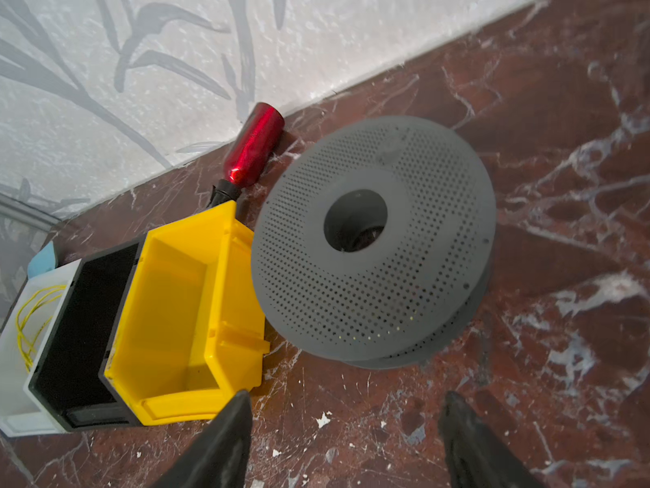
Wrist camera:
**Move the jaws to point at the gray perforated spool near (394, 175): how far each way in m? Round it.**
0.05 metres to the right, 0.03 metres up.

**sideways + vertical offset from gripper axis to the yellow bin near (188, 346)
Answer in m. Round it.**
0.17 metres to the left, 0.15 metres down.

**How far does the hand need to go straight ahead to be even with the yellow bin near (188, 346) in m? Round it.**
0.17 metres.

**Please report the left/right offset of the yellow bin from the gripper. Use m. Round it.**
0.17 metres to the left.

